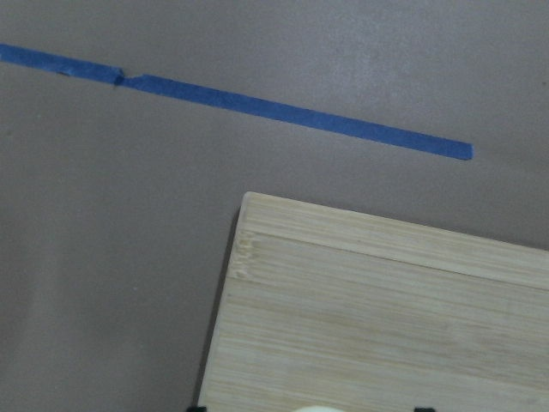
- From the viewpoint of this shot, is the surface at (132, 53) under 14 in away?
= Yes.
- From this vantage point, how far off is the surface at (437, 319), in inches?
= 7.4
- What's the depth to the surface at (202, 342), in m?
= 0.192
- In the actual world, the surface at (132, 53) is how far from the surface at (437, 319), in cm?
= 20.7
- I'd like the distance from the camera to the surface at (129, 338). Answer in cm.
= 19.0
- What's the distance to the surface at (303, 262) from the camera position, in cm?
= 18.7
